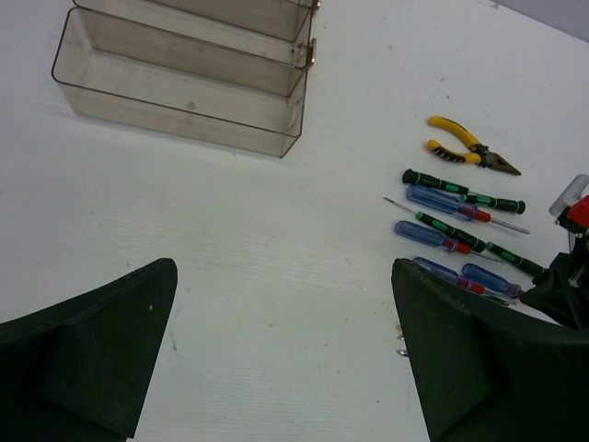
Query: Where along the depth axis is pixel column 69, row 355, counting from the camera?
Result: 8.1 centimeters
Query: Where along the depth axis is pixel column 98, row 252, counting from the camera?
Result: 33.8 centimeters
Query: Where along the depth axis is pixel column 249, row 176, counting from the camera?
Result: 39.7 centimeters
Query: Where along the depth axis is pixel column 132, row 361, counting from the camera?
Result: 11.0 centimeters
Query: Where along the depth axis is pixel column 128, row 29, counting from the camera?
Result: 33.9 centimeters
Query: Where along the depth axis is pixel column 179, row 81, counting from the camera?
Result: 39.0 centimeters
